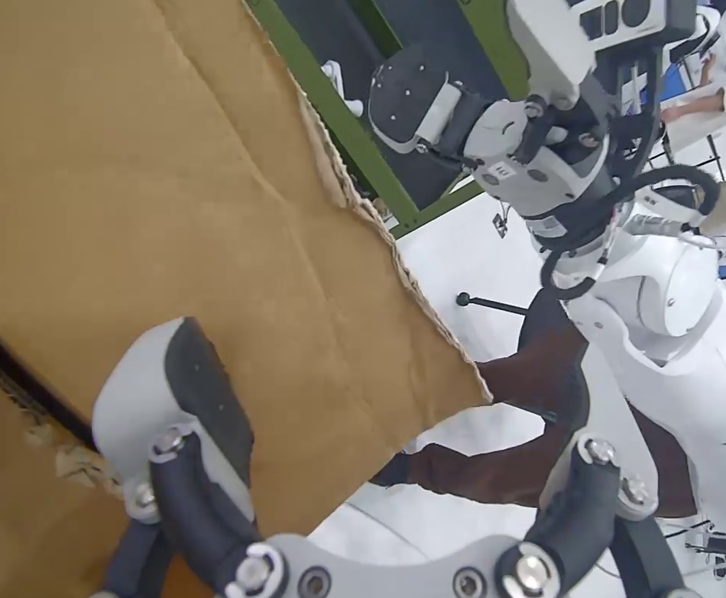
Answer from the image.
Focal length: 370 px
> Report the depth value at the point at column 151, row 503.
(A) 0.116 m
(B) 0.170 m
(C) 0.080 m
C
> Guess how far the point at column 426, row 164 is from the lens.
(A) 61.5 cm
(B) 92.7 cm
B
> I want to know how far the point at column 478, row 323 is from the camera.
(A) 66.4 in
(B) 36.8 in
A
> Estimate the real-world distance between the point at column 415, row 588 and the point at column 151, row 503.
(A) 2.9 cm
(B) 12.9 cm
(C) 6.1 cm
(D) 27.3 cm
C
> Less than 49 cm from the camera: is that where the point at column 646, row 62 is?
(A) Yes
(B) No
A
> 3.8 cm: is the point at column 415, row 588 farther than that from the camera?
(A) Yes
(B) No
A
